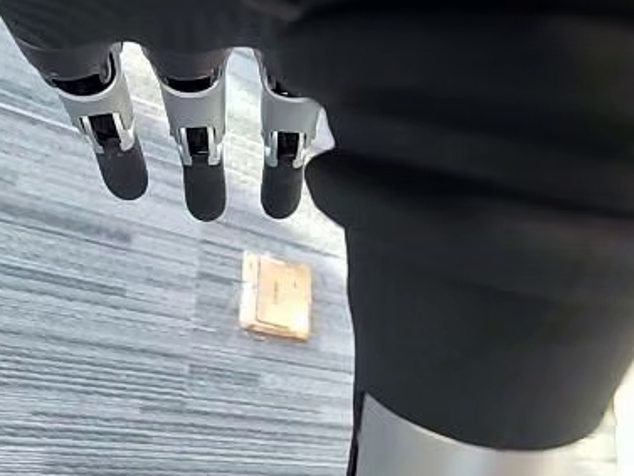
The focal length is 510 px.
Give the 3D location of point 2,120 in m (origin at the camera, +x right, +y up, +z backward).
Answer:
(-0.328, 0.121, -0.532)

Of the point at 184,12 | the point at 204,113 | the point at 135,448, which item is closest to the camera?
the point at 184,12

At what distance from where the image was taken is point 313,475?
1.956 feet

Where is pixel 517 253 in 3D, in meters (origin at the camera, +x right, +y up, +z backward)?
(0.019, -0.002, -0.048)

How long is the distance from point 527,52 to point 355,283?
0.030m

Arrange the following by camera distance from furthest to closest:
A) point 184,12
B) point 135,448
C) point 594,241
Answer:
1. point 135,448
2. point 184,12
3. point 594,241

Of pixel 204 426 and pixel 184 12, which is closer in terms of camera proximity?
pixel 184 12

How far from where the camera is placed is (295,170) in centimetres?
17.1

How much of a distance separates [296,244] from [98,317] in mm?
271

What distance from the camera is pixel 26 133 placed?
0.540 m

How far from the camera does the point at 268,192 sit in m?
0.189

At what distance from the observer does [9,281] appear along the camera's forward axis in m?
0.489

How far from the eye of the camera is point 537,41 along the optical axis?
0.148ft

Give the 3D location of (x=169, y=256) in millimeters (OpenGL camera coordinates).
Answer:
(-172, -22, -585)

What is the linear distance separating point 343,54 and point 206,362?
1.825ft

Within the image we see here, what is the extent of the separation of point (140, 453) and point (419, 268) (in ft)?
1.763

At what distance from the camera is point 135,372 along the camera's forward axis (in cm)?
52.6

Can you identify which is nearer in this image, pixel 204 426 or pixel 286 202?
pixel 286 202

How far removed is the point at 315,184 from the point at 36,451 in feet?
1.699

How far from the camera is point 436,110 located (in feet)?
0.160

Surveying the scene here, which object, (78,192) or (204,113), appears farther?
(78,192)

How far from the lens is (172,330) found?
56.1 cm

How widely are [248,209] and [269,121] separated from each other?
0.515m
